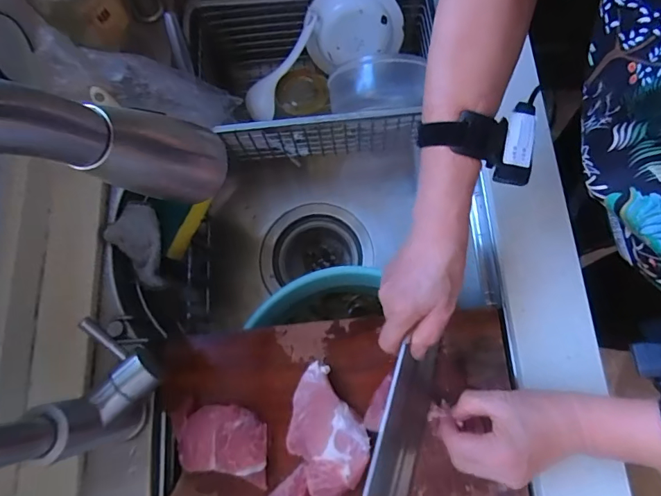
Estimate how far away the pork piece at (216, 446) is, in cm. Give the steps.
Edge pixels: (177, 446), (267, 446)
Actual span ≈ 9.2 cm
Span in the image = 267 - 177 = 90 px
Focal length ≈ 440 px
Depth = focal length · actual span / span in the image = 440 · 9.2 / 90 = 45.0 cm
